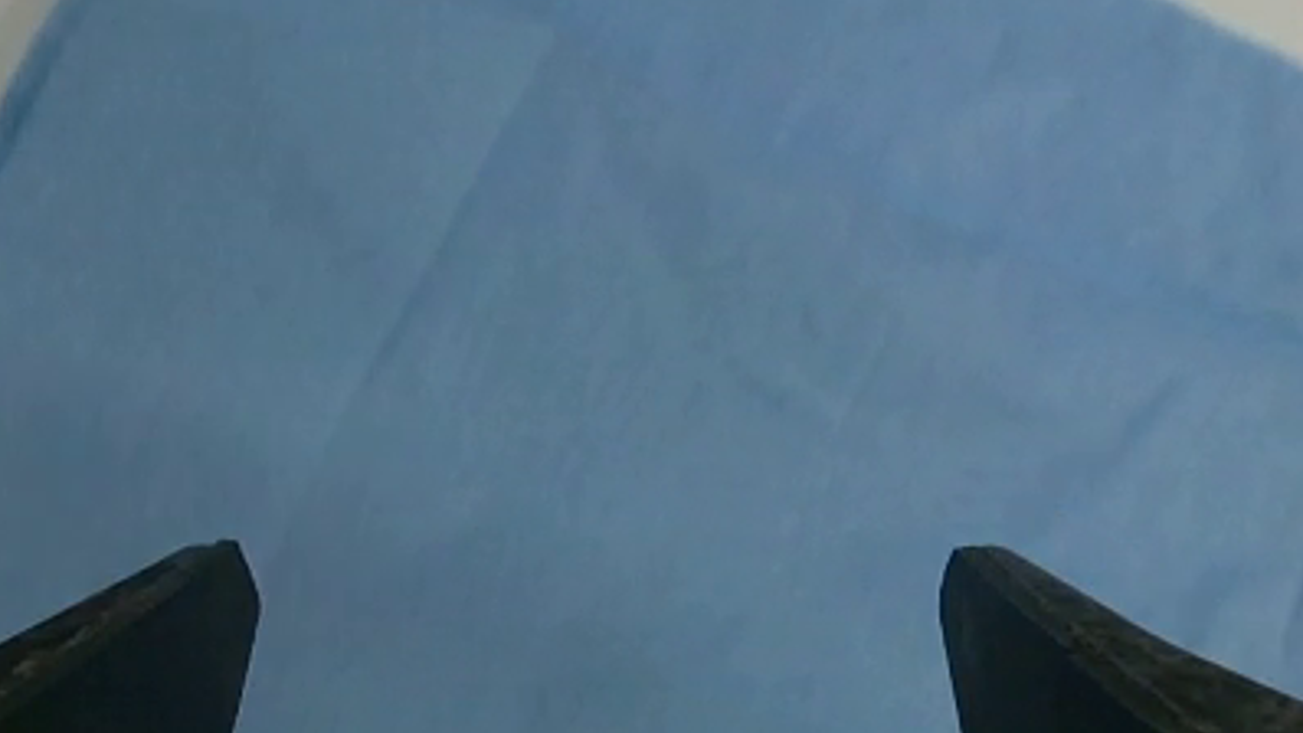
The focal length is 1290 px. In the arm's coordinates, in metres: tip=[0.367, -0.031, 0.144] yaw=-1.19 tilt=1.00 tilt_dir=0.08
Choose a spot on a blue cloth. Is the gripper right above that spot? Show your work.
Blue cloth: pixel (558, 197)
Going straight down, the gripper lands at: (354, 537)
Gap right in the image ≈ 0.045 m
Gap up in the image ≈ 0.075 m
Image right, in the arm's axes = (cos(yaw), sin(yaw)) = (cos(-1.19), sin(-1.19)) = (0.372, -0.928)
Image up, in the arm's axes = (-sin(yaw), cos(yaw)) = (0.928, 0.372)
Move = gap right × image right + gap up × image up = 0.045 × (0.372, -0.928) + 0.075 × (0.928, 0.372) = (0.086, -0.014) m
Target = tip + move = (0.367, -0.031) + (0.086, -0.014) = (0.453, -0.045) m
Length of the move = √(0.086² + (-0.014)²) = 0.087 m
Lined up (within 0.02 m)? 0.087 ≥ 0.02, so no
